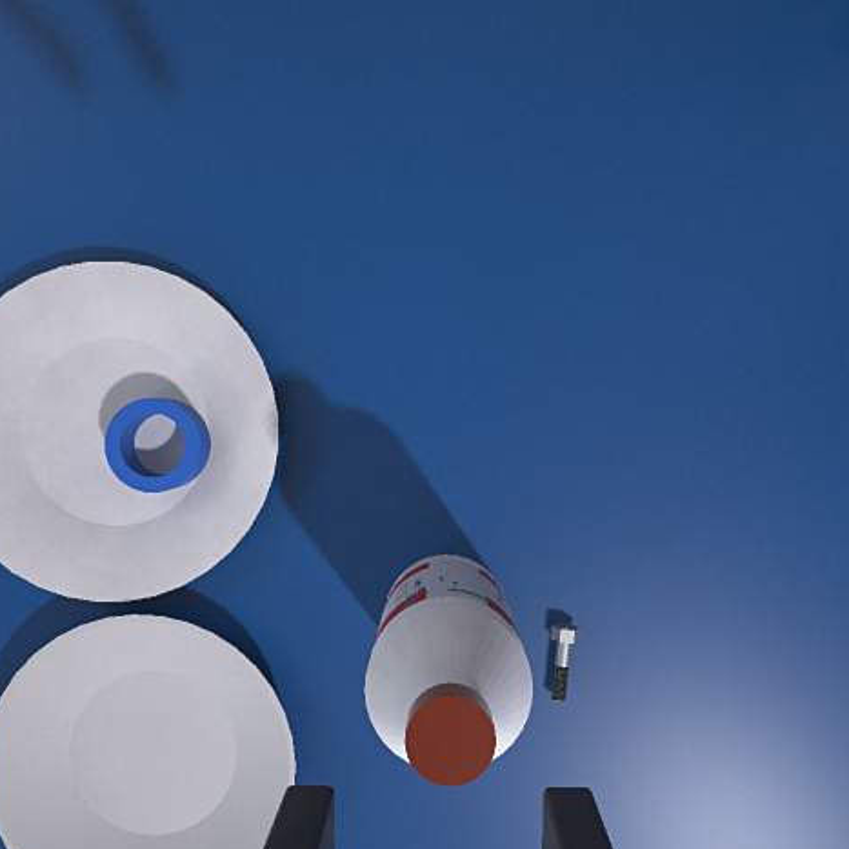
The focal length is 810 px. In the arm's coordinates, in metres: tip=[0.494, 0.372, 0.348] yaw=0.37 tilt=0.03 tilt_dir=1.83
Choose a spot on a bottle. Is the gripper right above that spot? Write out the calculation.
Bottle: pixel (448, 671)
Where the gripper would land: (439, 532)
Gap right in the image ≈ 0.003 m
Gap up in the image ≈ -0.029 m
Image right, in the arm's axes = (cos(yaw), sin(yaw)) = (cos(0.37), sin(0.37)) = (0.932, 0.362)
Image up, in the arm's axes = (-sin(yaw), cos(yaw)) = (-0.362, 0.932)
Move = gap right × image right + gap up × image up = 0.003 × (0.932, 0.362) + (-0.029) × (-0.362, 0.932) = (0.013, -0.026) m
New position = tip + move = (0.494, 0.372) + (0.013, -0.026) = (0.507, 0.346) m
Length of the move = √(0.013² + (-0.026)²) = 0.029 m
Lined up (within 0.02 m)? 0.029 ≥ 0.02, so no
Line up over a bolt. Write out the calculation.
Bolt: pixel (562, 657)
Where the gripper would land: (439, 532)
Gap right in the image ≈ 0.063 m
Gap up in the image ≈ -0.063 m
Image right, in the arm's axes = (cos(yaw), sin(yaw)) = (cos(0.37), sin(0.37)) = (0.932, 0.362)
Image up, in the arm's axes = (-sin(yaw), cos(yaw)) = (-0.362, 0.932)
Move = gap right × image right + gap up × image up = 0.063 × (0.932, 0.362) + (-0.063) × (-0.362, 0.932) = (0.082, -0.036) m
New position = tip + move = (0.494, 0.372) + (0.082, -0.036) = (0.576, 0.336) m
Length of the move = √(0.082² + (-0.036)²) = 0.090 m
Lined up before moving (within 0.02 m)? 0.090 ≥ 0.02, so no
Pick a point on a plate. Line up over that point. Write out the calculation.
Plate: pixel (137, 753)
Where the gripper would land: (439, 532)
Gap right in the image ≈ -0.159 m
Gap up in the image ≈ -0.116 m
Image right, in the arm's axes = (cos(yaw), sin(yaw)) = (cos(0.37), sin(0.37)) = (0.932, 0.362)
Image up, in the arm's axes = (-sin(yaw), cos(yaw)) = (-0.362, 0.932)
Move = gap right × image right + gap up × image up = -0.159 × (0.932, 0.362) + (-0.116) × (-0.362, 0.932) = (-0.106, -0.166) m
New position = tip + move = (0.494, 0.372) + (-0.106, -0.166) = (0.388, 0.206) m
Length of the move = √((-0.106)² + (-0.166)²) = 0.197 m
Lined up before moving (within 0.02 m)? 0.197 ≥ 0.02, so no
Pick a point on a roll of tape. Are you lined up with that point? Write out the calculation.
Roll of tape: pixel (126, 444)
Where the gripper would land: (439, 532)
Gap right in the image ≈ -0.159 m
Gap up in the image ≈ 0.047 m
Image right, in the arm's axes = (cos(yaw), sin(yaw)) = (cos(0.37), sin(0.37)) = (0.932, 0.362)
Image up, in the arm's axes = (-sin(yaw), cos(yaw)) = (-0.362, 0.932)
Move = gap right × image right + gap up × image up = -0.159 × (0.932, 0.362) + 0.047 × (-0.362, 0.932) = (-0.165, -0.014) m
New position = tip + move = (0.494, 0.372) + (-0.165, -0.014) = (0.329, 0.358) m
Length of the move = √((-0.165)² + (-0.014)²) = 0.166 m
Lined up (within 0.02 m)? 0.166 ≥ 0.02, so no
